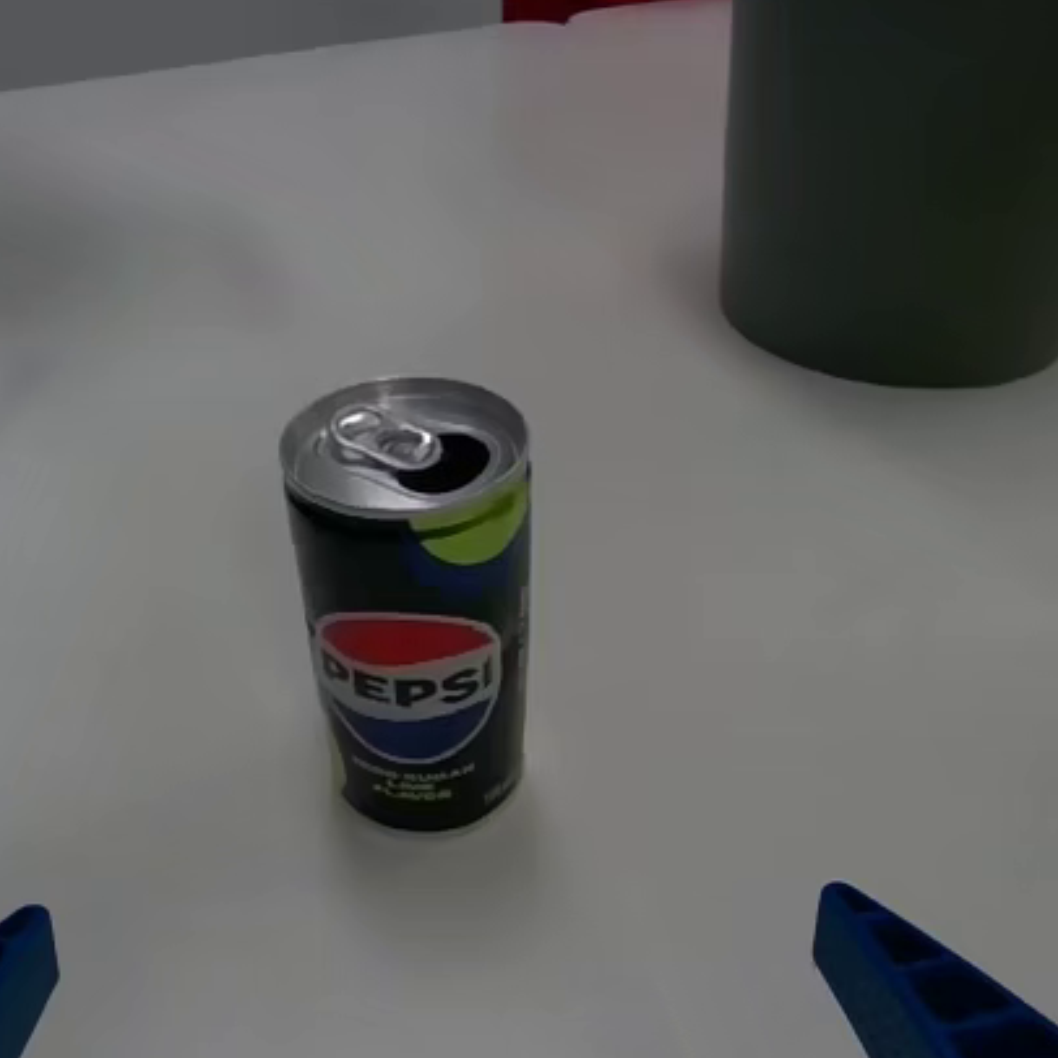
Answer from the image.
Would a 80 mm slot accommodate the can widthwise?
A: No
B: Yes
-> B
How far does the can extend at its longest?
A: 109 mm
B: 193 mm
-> A
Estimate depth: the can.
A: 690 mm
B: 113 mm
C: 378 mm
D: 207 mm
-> D
